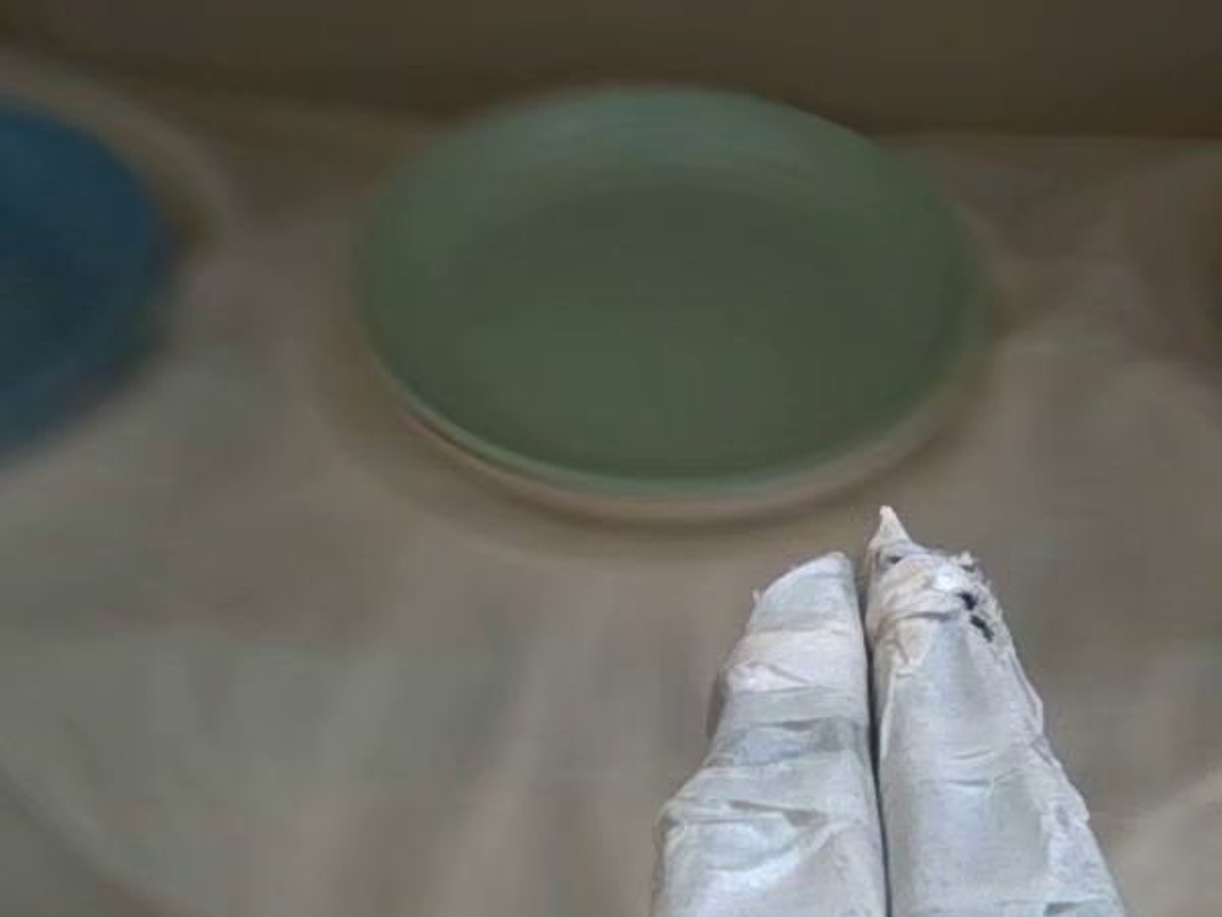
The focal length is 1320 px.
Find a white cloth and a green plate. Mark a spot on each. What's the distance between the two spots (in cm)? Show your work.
White cloth: pixel (174, 730), depth ~ 36.3 cm
Green plate: pixel (662, 267), depth ~ 44.2 cm
Gap in the image plane ~ 20.0 cm
Depth gap = 44.2 - 36.3 = 7.9 cm
Total distance = sqrt(gap in the image plane**2 + depth gap**2) = sqrt(20.0**2 + 7.9**2) = 21.5 cm
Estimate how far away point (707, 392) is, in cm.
40.6
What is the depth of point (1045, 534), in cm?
38.1
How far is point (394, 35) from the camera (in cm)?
55.3
